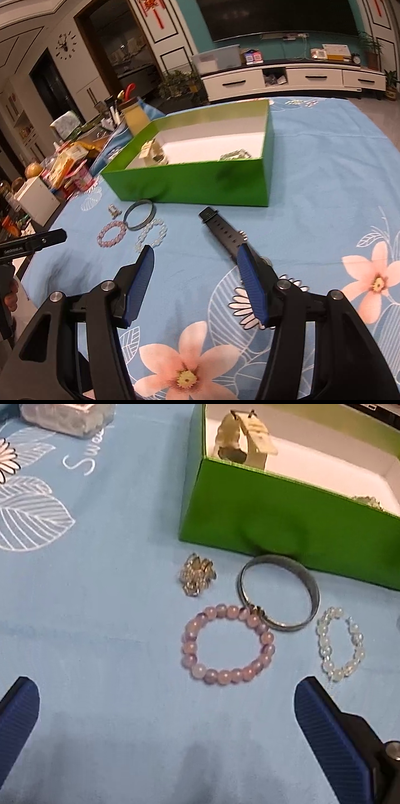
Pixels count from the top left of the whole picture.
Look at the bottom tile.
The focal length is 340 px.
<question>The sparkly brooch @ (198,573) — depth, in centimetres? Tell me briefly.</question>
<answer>Relative to the camera, the sparkly brooch @ (198,573) sits at a depth of 21.4 centimetres.</answer>
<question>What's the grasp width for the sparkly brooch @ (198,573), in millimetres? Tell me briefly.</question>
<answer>The width across the sparkly brooch @ (198,573) works out to 26 millimetres.</answer>
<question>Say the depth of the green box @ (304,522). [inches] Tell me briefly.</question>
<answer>Relative to the camera, the green box @ (304,522) sits at a depth of 8.4 inches.</answer>
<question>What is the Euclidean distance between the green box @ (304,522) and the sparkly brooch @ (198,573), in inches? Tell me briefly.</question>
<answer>The distance of the green box @ (304,522) from the sparkly brooch @ (198,573) is about 3.2 inches.</answer>
